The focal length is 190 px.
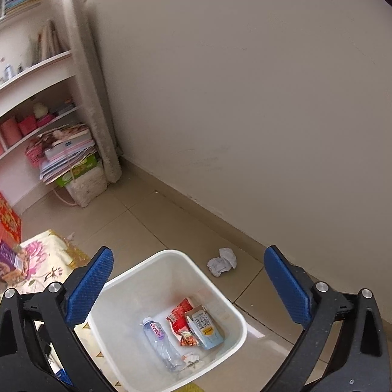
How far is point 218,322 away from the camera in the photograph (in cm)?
37.1

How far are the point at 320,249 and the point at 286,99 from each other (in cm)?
34.8

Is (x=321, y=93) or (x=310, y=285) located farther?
(x=321, y=93)

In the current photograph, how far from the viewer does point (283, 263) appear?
85 mm

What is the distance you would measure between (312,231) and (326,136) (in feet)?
0.725

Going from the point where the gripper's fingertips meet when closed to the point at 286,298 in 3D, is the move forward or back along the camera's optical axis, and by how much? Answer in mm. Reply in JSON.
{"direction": "back", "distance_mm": 55}

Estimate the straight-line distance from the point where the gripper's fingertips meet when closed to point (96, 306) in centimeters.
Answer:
28.4

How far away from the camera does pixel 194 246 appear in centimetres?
64.5

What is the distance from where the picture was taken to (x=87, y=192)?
0.824 m

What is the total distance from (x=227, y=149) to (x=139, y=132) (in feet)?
1.454

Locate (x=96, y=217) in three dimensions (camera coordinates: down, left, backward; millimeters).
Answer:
(103, 470, -789)

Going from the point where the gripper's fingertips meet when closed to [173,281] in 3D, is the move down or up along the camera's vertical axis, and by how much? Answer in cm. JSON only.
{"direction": "down", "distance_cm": 16.4}

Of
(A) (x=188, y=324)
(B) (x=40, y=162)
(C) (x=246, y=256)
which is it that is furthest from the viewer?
(B) (x=40, y=162)

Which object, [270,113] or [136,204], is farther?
[136,204]

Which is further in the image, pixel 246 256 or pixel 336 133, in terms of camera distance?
pixel 246 256

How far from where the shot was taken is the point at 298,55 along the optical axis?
197mm

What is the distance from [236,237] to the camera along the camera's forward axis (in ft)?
1.958

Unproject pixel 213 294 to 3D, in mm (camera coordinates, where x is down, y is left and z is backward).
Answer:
(163, -29, -275)

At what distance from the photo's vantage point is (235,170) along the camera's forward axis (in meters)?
0.458

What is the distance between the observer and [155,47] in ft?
1.249

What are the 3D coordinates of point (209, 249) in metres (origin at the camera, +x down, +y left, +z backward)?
(0.186, -0.050, -0.630)

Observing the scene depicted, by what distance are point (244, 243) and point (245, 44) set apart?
54.7cm

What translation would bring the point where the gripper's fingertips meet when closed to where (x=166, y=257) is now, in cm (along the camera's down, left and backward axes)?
(8.1, 5.1, -20.8)

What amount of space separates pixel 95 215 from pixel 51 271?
20.71 inches

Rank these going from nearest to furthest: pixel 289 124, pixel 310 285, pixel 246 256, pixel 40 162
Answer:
1. pixel 310 285
2. pixel 289 124
3. pixel 246 256
4. pixel 40 162

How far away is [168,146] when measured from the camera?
0.619 metres

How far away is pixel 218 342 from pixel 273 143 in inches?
18.27
